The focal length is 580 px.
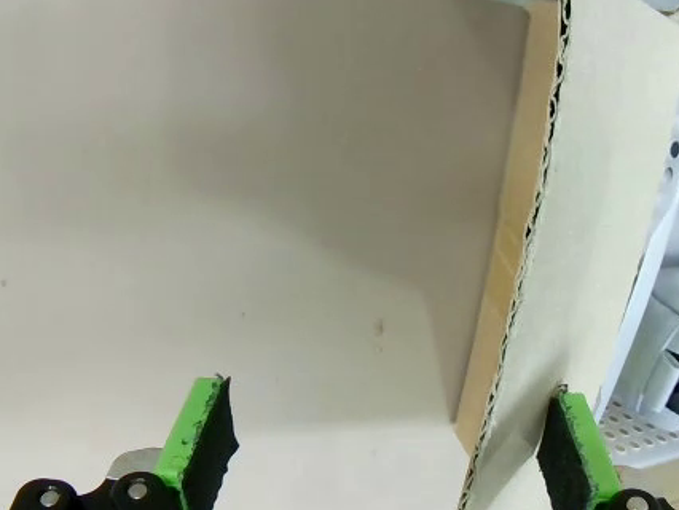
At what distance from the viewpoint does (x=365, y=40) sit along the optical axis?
0.240m

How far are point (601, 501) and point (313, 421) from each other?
232mm

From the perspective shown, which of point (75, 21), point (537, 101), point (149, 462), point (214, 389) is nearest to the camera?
point (149, 462)

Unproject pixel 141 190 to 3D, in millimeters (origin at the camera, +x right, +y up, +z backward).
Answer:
(-88, 29, -244)

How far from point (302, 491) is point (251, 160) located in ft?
0.693

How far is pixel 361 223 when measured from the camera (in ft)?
0.907

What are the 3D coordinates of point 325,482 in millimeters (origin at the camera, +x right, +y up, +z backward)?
(-9, -142, -343)

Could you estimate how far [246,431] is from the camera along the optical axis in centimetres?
31.2

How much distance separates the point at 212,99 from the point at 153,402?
0.160 metres

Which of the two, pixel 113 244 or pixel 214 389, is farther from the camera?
pixel 113 244

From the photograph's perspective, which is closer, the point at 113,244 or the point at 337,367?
the point at 113,244

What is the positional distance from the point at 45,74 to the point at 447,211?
198 millimetres

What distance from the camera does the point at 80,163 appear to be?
233mm

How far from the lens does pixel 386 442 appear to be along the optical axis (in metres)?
0.340

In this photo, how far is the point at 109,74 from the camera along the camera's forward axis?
0.221m

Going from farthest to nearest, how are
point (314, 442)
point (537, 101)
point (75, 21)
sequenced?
point (314, 442) → point (537, 101) → point (75, 21)

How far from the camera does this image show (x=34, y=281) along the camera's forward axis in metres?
0.248

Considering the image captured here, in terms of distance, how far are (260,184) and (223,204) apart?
0.019 m

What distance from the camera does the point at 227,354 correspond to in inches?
11.36

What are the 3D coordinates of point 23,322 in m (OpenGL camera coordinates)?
(-0.156, -0.033, -0.254)

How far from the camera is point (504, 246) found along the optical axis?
0.293 meters

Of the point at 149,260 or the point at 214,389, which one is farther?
the point at 149,260

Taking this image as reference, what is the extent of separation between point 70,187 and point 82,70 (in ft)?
0.169
